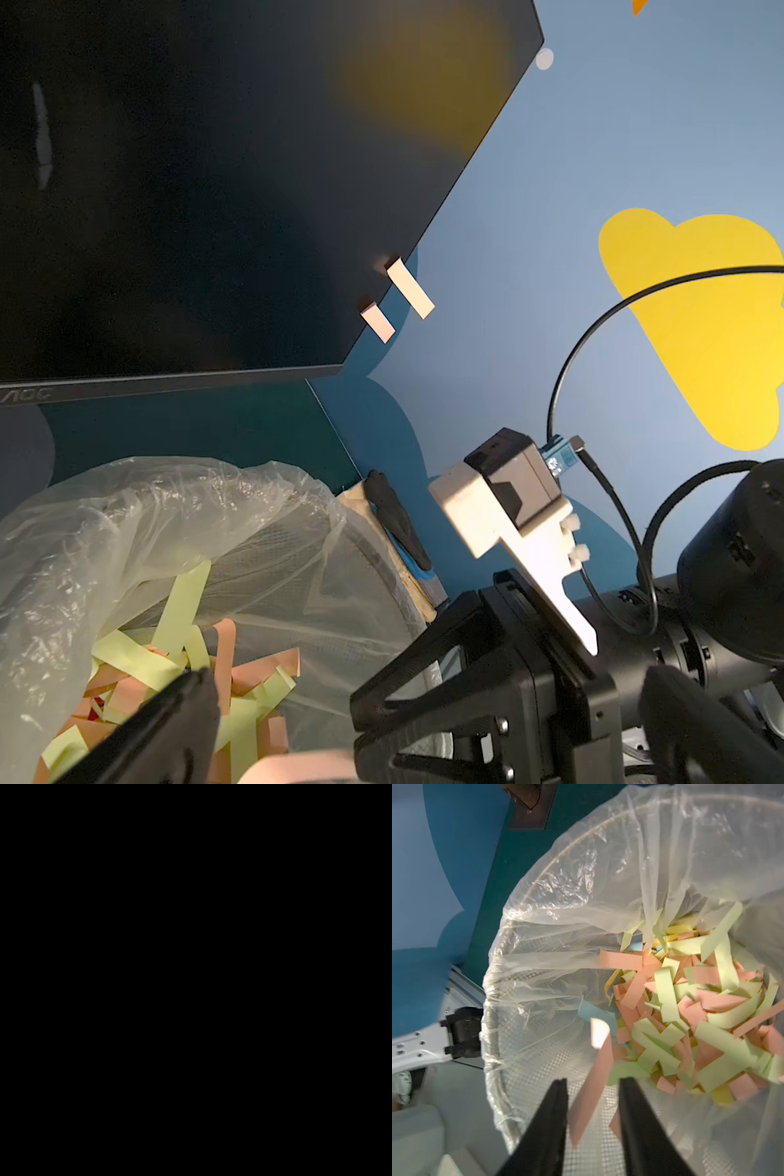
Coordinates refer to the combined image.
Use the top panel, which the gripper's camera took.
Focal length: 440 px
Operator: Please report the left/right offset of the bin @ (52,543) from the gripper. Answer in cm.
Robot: It's 14.5cm left.
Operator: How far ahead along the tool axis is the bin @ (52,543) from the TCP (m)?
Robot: That'd be 0.069m.
